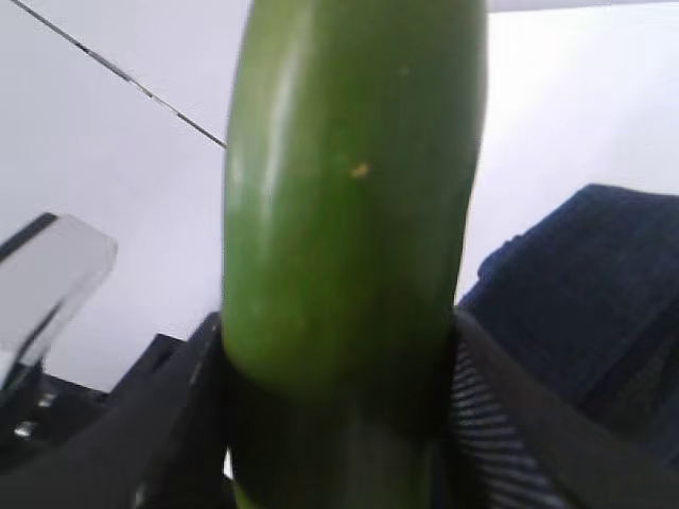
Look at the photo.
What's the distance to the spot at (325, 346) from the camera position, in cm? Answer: ~9 cm
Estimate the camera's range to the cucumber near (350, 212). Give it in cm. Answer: ~8 cm
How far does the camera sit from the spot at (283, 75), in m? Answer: ~0.07 m
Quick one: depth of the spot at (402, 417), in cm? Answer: ~10 cm
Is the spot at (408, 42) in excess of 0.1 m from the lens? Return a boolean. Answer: false
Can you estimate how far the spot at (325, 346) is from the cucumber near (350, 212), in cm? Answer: ~2 cm
